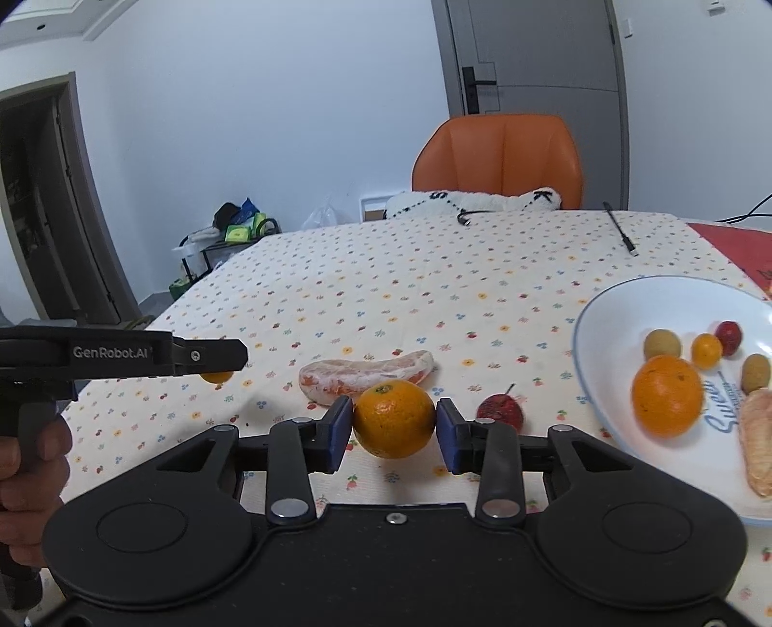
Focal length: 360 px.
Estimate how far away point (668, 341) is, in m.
0.177
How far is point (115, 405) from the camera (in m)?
0.245
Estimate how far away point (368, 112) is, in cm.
155.0
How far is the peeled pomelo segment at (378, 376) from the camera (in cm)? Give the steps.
True size ≈ 8.7 cm
Opposite edges: (299, 386), (434, 369)
Size in the image = √((434 - 299)² + (386 - 369)²) = 136 px
Depth = focal length · true size / size in the image = 360 · 8.7 / 136 = 23.0 cm
